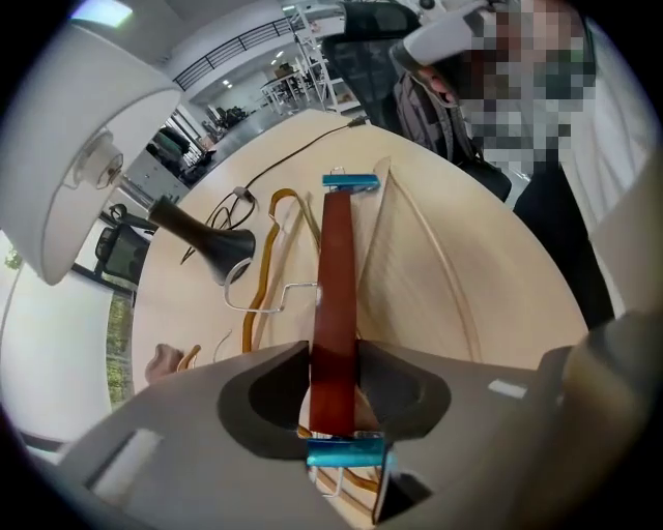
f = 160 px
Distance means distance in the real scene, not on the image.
How far does the spot at [312, 256] sit from the spot at [293, 289]? Reply in plain English.
Straight-line distance, the spot at [293, 289] to the spot at [312, 256]: 4.2 cm.
How far is the spot at [363, 151] from the spot at [228, 171]? Answer in a sentence.
Between the spot at [363, 151] and the spot at [228, 171], the distance is 44.8 cm.
The spot at [410, 176] — depth? Answer in a sentence.
The spot at [410, 176] has a depth from the camera of 18.3 cm.
what depth is the spot at [202, 176] at
Answer in a sentence.
Seen from the camera, the spot at [202, 176] lies at a depth of 235.2 cm.
Estimate how far the spot at [442, 327] lies from the spot at [410, 176] in the physical scene. Answer in a sentence.
Measured in 3D, the distance from the spot at [410, 176] to the spot at [442, 327] is 18.8 cm.
